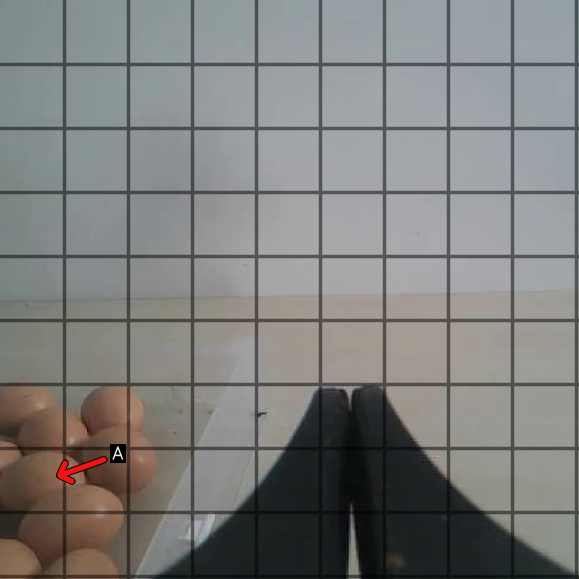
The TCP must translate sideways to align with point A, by 0.180m to the left.
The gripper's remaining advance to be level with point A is 0.217m.
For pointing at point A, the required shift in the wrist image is down.
